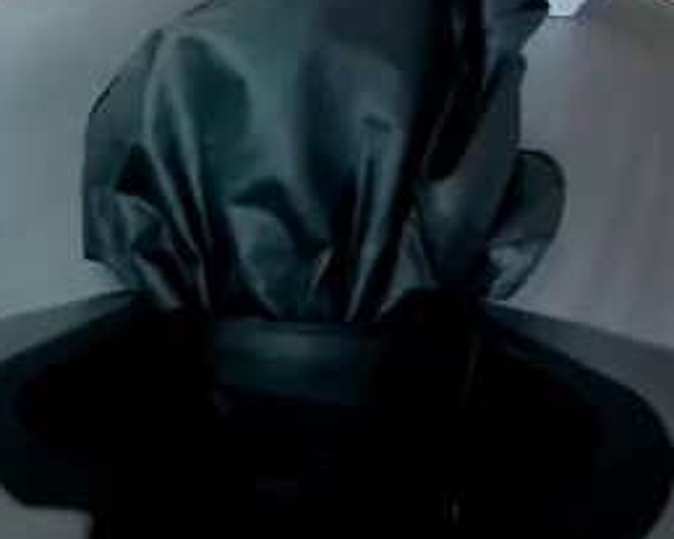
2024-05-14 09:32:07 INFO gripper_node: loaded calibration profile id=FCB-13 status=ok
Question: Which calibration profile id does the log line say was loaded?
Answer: FCB-13

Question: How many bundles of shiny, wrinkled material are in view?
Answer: One

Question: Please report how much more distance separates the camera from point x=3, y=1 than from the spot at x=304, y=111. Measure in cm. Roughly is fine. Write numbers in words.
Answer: ten centimetres

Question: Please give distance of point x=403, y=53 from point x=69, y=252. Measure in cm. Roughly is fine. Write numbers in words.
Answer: thirteen centimetres

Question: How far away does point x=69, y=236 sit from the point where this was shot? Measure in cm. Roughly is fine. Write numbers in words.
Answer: thirteen centimetres

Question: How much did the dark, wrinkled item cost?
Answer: Can't tell from the photo

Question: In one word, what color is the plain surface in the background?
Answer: Gray

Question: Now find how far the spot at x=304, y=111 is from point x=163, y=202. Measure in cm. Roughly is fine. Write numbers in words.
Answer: four centimetres

